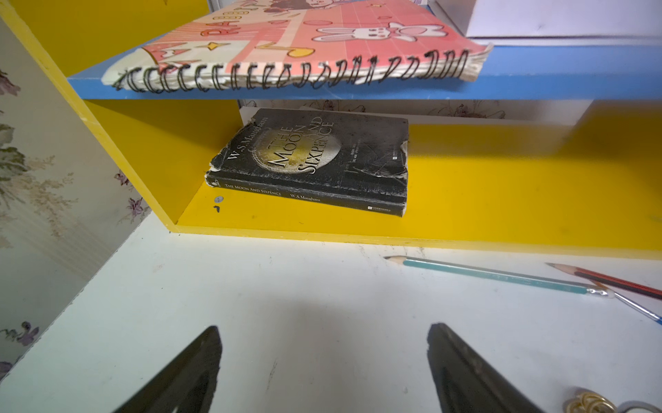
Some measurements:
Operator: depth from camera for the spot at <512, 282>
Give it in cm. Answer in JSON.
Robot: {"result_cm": 19.3}
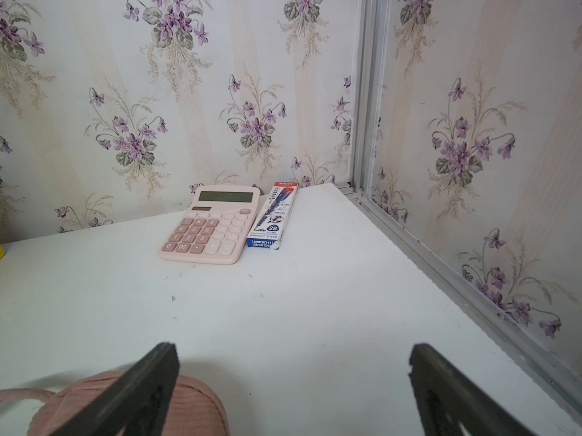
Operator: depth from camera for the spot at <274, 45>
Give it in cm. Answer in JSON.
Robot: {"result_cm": 42.1}
